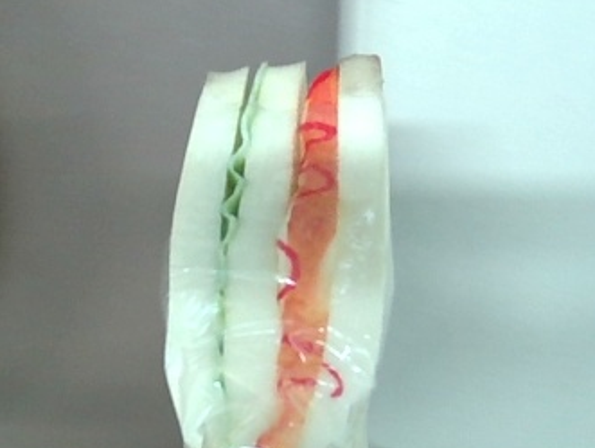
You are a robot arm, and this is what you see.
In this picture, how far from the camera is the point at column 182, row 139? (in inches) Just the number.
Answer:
12.7
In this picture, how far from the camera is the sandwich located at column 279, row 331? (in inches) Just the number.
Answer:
5.2
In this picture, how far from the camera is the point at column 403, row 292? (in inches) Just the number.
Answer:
13.0
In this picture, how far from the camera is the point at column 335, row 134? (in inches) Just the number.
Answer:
6.1
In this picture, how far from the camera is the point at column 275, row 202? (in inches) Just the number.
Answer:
5.7
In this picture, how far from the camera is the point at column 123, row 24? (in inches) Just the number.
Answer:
12.3
